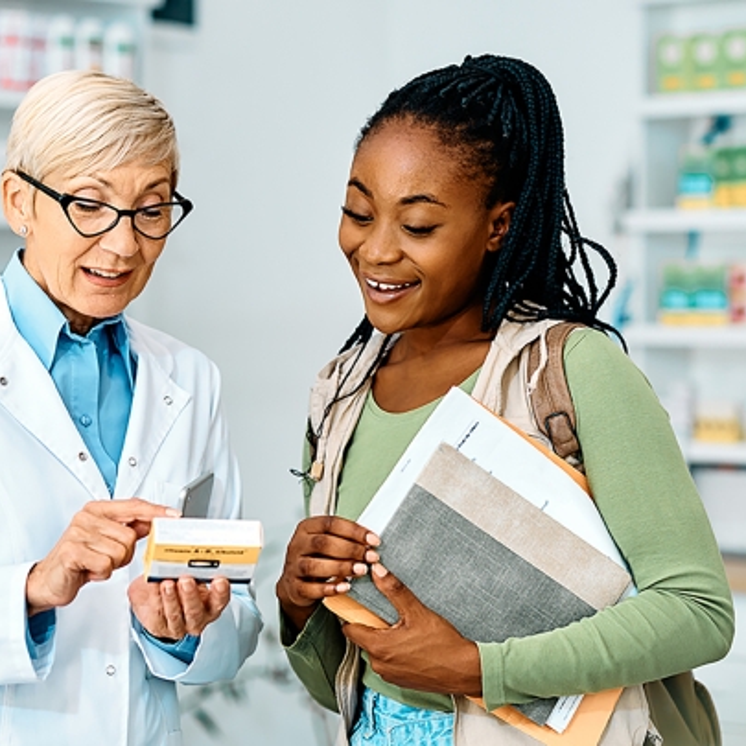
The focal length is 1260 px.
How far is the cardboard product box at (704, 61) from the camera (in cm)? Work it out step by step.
Edges: (703, 33), (704, 90)
Actual span ≈ 18.0 cm
Span in the image = √((704 − 703)² + (90 − 33)²) = 57 px
Distance = focal length × actual span / span in the image = 1260 × 18.0 / 57 = 397.9 cm
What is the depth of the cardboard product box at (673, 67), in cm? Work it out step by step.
Edges: (670, 34), (671, 91)
Actual span ≈ 18.4 cm
Span in the image = √((671 − 670)² + (91 − 34)²) = 57 px
Distance = focal length × actual span / span in the image = 1260 × 18.4 / 57 = 406.7 cm
